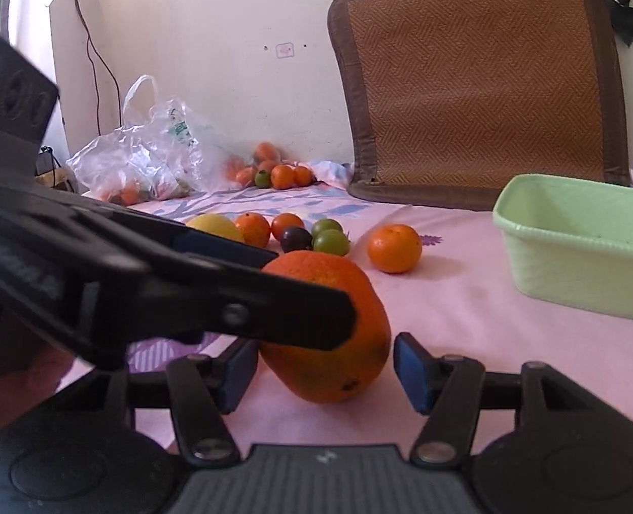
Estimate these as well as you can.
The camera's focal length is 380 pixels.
distance camera to the spot at (277,124) (inches) ... 24.3
the spot at (440,291) camera depth (inches) ... 9.8
the spot at (283,81) depth value (inches) ... 22.5
farther one between the spot at (543,103) and the spot at (368,266) ... spot at (543,103)
measured depth of the spot at (469,222) (inches) ... 14.0
estimated depth of the spot at (254,32) (inches) ... 21.7
line length the spot at (368,266) to the spot at (543,103) (inches) ... 12.3
